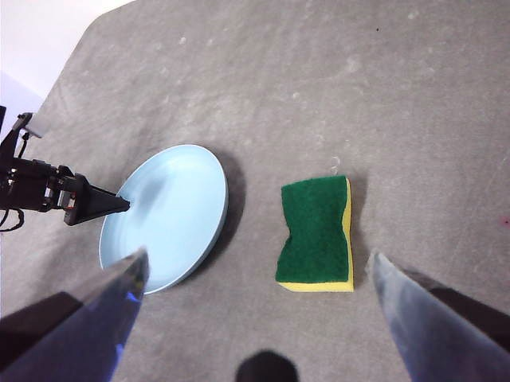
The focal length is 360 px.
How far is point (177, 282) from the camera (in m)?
0.393
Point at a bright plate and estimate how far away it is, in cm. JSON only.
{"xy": [176, 192], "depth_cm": 48.1}
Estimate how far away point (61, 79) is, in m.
0.894
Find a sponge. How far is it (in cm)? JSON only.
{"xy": [315, 258], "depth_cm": 30.8}
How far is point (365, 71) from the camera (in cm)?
41.7
